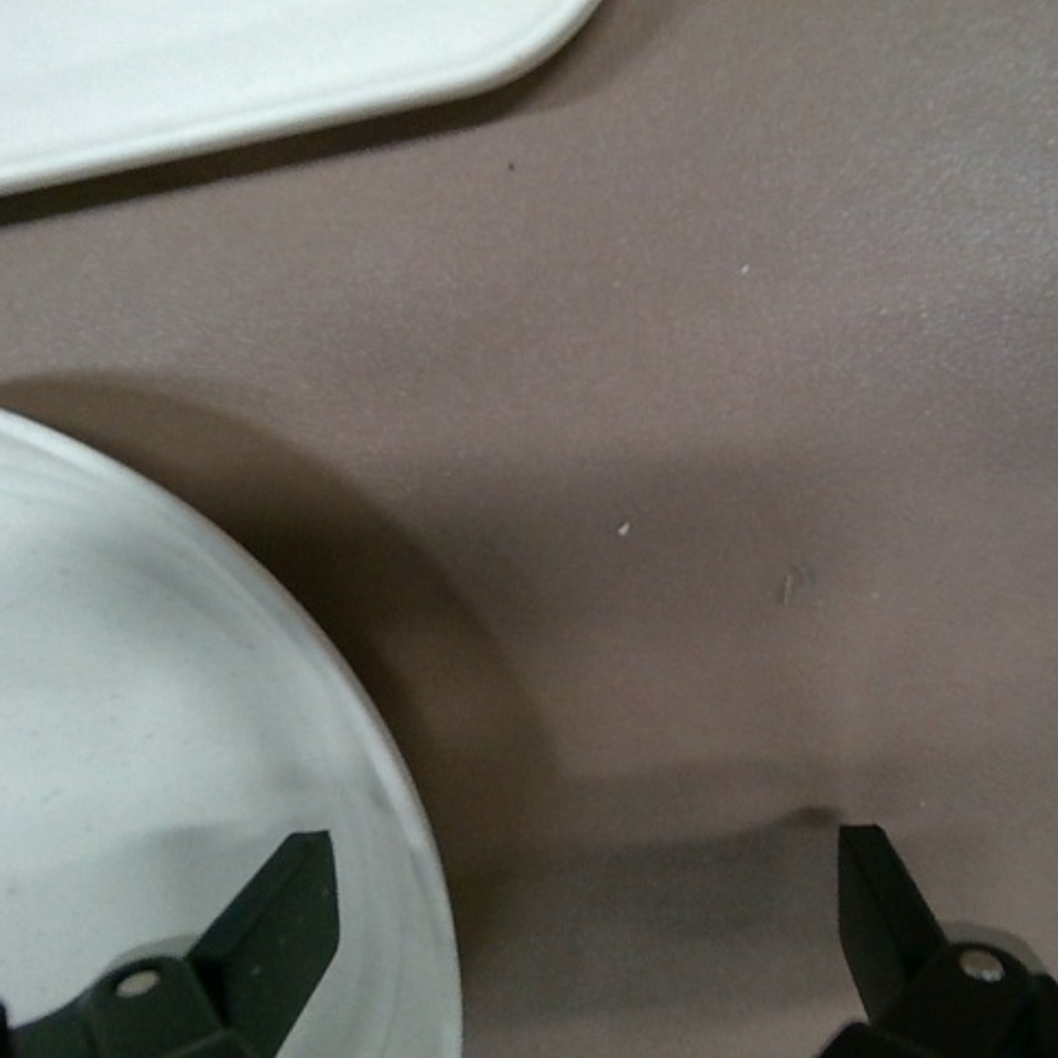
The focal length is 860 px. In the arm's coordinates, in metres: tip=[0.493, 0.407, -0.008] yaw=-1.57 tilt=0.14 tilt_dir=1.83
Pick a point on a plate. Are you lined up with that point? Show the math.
Plate: pixel (146, 715)
Spot straight below the gripper: (588, 842)
Error right in the picture ≈ -0.083 m
Error up in the picture ≈ 0.026 m
Picture right, in the arm's axes = (cos(yaw), sin(yaw)) = (cos(-1.57), sin(-1.57)) = (0.001, -1.000)
Picture up, in the arm's axes = (-sin(yaw), cos(yaw)) = (1.000, 0.001)
Move = error right × picture right + error up × picture up = -0.083 × (0.001, -1.000) + 0.026 × (1.000, 0.001) = (0.026, 0.083) m
Target = tip + move = (0.493, 0.407) + (0.026, 0.083) = (0.519, 0.490) m
Length of the move = √(0.026² + 0.083²) = 0.087 m
Lined up (within 0.02 m)? 0.087 ≥ 0.02, so no
